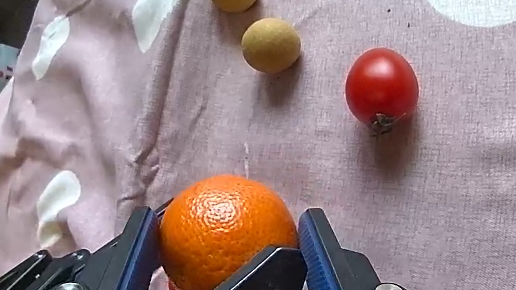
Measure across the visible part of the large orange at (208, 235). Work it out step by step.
True size ~ 4.0 cm
Endpoints: (162, 261), (279, 196)
Size in pixels = sqrt((279 - 162)**2 + (261 - 196)**2) = 134 px
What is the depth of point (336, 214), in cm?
14.9
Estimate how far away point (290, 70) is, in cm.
18.3
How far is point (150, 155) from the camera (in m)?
0.193
